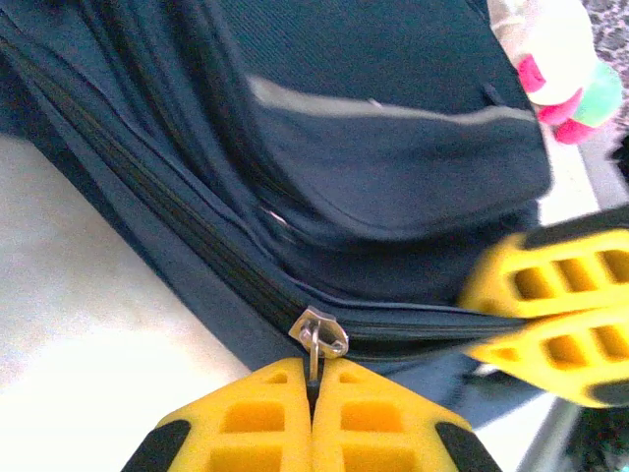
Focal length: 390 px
| camera depth of point <533, 297> | 0.122 m |
| lens-to-point <516, 49> distance | 0.417 m |
| line length point <295, 31> to point <577, 383> | 0.170 m |
| sensor-to-point <365, 456> distance | 0.059 m |
| depth of point <608, 46> | 0.572 m |
